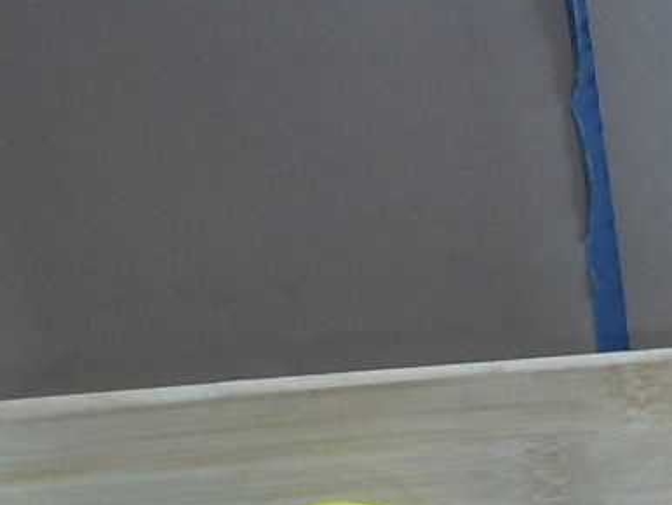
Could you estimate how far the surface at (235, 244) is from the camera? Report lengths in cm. 24.3cm
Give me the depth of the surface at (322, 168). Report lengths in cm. 24.7cm
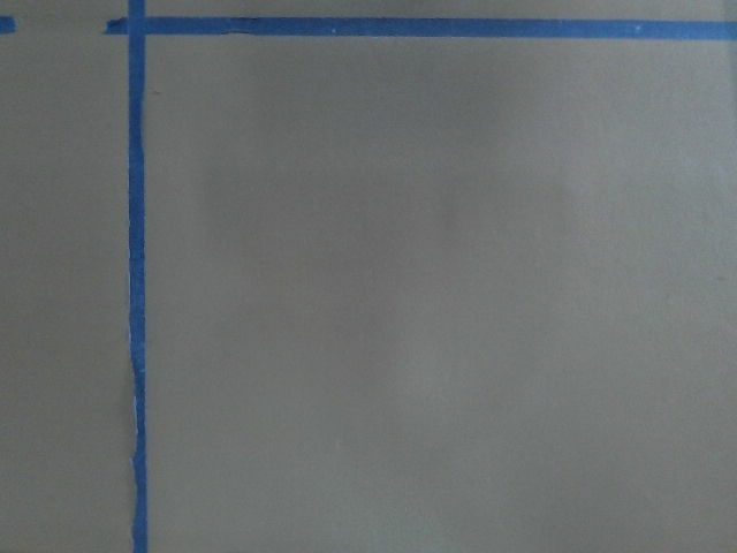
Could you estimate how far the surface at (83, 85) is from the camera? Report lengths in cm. 30.9cm
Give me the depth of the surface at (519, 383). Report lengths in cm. 31.6cm
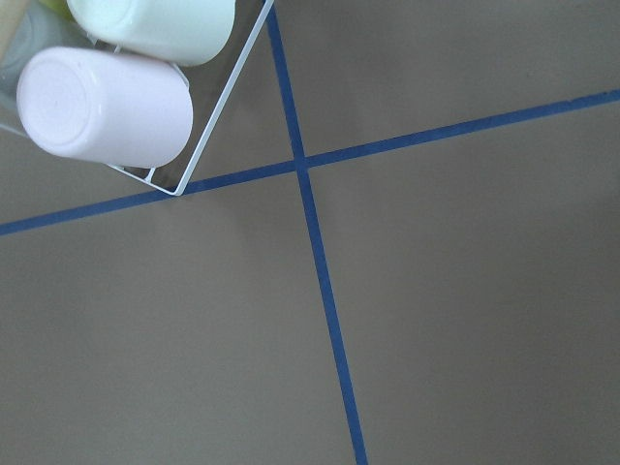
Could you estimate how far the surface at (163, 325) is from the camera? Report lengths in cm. 39.8cm
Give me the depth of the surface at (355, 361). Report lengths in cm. 39.0cm
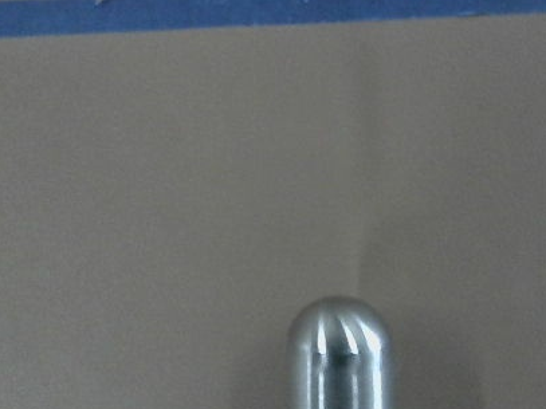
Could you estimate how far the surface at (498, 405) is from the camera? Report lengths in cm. 17.0cm
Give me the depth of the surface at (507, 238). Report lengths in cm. 16.2cm
